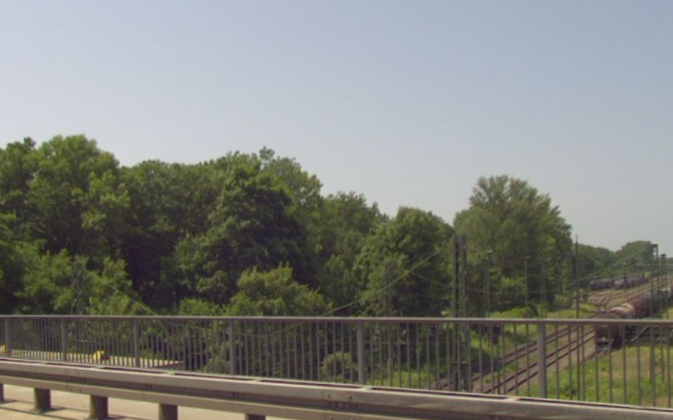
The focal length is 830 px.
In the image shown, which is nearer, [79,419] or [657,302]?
[79,419]

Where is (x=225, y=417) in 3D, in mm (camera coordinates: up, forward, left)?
(-2340, 9461, 1293)

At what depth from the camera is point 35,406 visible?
10280 mm

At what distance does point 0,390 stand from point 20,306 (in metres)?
50.1

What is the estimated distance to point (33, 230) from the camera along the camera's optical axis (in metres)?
71.5

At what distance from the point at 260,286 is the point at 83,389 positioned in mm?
51505

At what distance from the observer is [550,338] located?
915 cm

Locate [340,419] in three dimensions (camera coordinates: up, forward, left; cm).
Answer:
(-169, 687, -3)

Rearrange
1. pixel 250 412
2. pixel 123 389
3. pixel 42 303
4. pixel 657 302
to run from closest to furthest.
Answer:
pixel 250 412 < pixel 123 389 < pixel 42 303 < pixel 657 302

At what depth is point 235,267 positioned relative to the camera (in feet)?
252

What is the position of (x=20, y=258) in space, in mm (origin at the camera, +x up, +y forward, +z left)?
(-3401, 60303, 23786)

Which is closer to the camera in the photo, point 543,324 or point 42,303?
point 543,324

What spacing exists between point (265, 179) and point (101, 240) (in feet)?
56.0

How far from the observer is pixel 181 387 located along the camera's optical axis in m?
8.09

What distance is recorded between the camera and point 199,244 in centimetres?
7850

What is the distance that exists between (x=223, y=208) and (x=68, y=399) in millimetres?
66525

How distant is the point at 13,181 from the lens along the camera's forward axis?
7458 cm

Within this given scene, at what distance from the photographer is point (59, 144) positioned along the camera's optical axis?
75867mm

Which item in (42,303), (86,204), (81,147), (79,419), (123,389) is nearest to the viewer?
(123,389)

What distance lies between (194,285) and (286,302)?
57.6ft

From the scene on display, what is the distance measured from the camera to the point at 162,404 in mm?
8288

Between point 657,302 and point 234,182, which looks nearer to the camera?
point 657,302

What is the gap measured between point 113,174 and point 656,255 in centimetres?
4684
